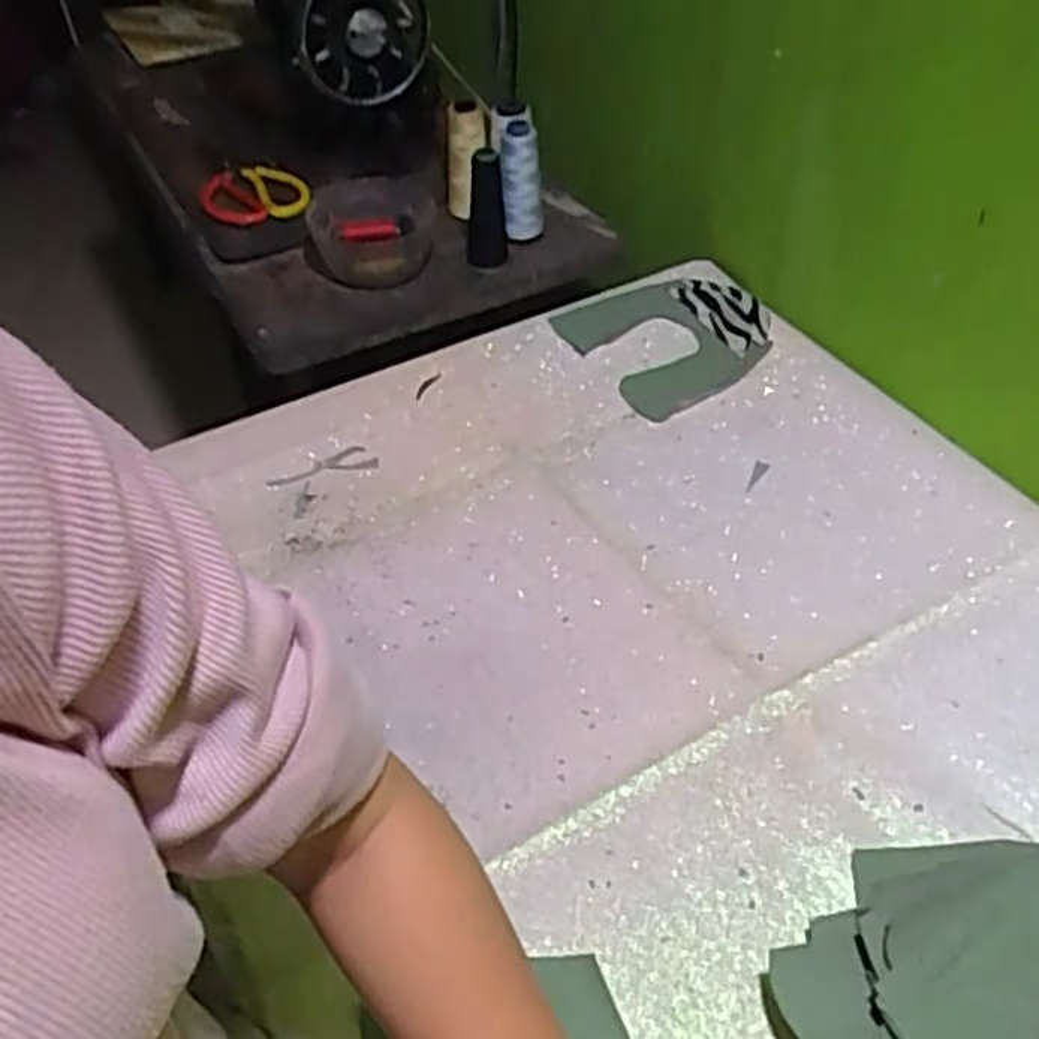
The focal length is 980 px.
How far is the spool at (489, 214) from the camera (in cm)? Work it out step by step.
Endpoints: (487, 147), (487, 269)
Physical size ≈ 11.5 cm
Size in pixels = 269 - 147 = 122 px
Distance = focal length · physical size / size in pixels = 980 · 11.5 / 122 = 92.4 cm
